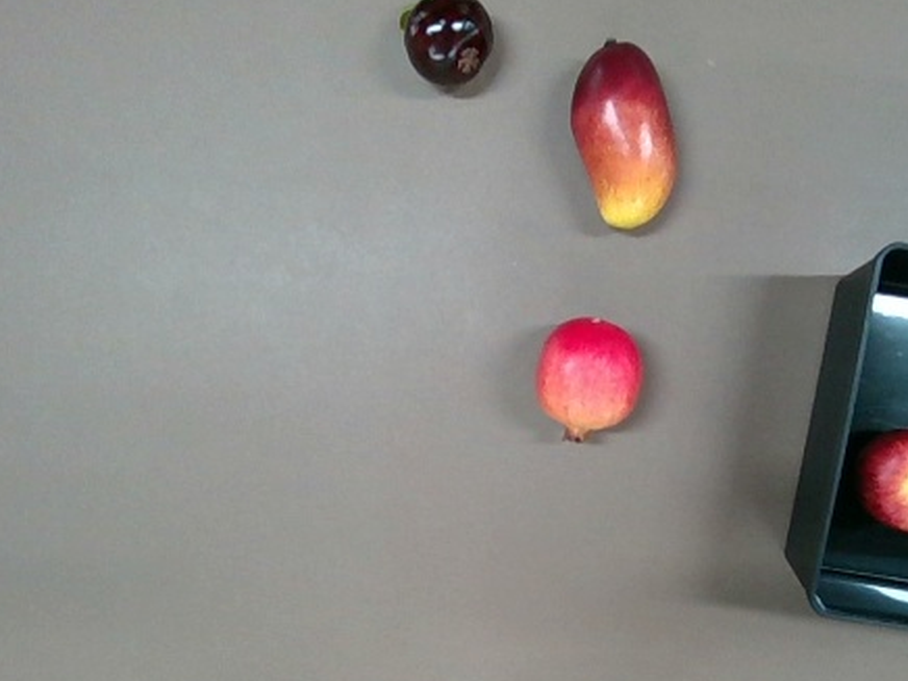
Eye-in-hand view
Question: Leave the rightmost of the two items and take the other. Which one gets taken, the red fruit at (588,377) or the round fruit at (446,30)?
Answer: the round fruit

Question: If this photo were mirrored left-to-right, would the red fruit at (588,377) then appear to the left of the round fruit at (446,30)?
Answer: yes

